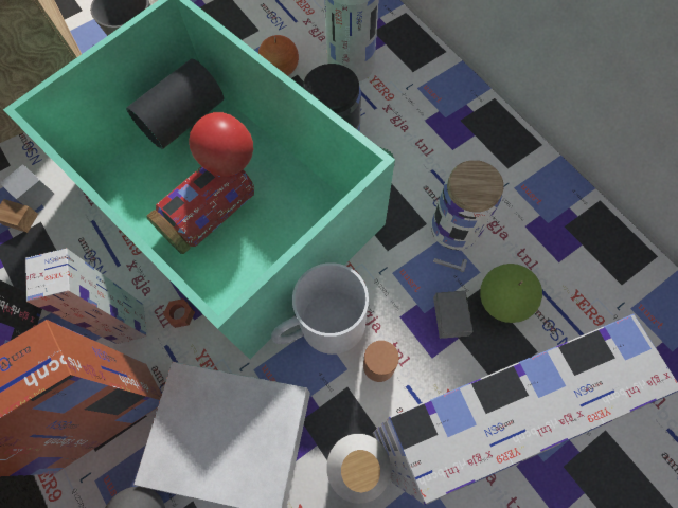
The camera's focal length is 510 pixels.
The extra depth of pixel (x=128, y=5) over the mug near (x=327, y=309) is 13 centimeters.
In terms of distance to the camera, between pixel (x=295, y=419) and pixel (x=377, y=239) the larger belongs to pixel (x=377, y=239).
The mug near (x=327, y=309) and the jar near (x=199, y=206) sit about 21 centimeters from each other.
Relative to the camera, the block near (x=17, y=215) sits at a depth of 70 centimeters.
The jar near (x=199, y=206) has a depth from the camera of 65 centimeters.
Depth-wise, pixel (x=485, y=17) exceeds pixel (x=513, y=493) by 14 centimeters.
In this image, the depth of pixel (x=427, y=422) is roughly 35 centimeters.
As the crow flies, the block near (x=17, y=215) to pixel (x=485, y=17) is 72 centimeters.
